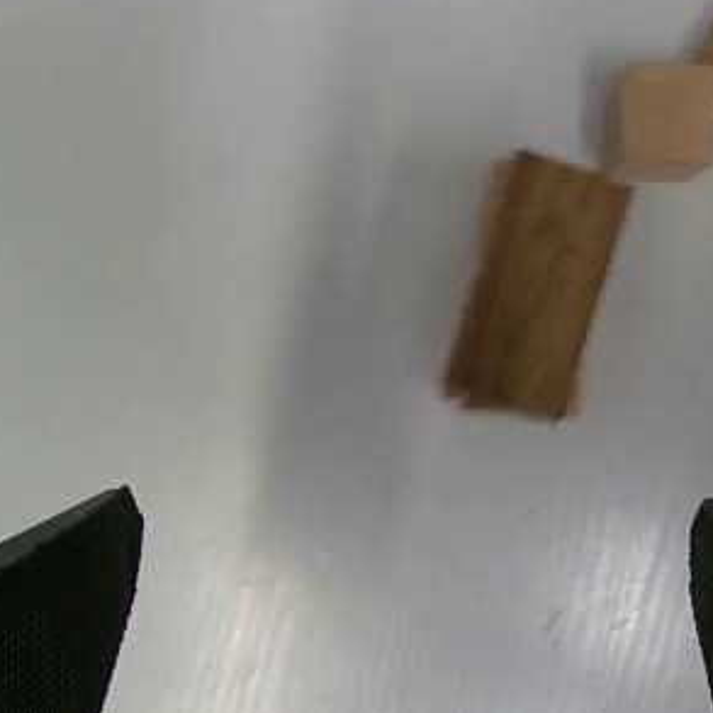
Which way should I slide the picture under the crop box to centre the cube at [663, 103], left or right? Left
If the brown bar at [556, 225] were exchanged with the cube at [663, 103], would the brown bar have to travel rightward in the camera's view? Yes
Swinging the camera right or left would put the brown bar closer to the centre of view. Which is it? Right
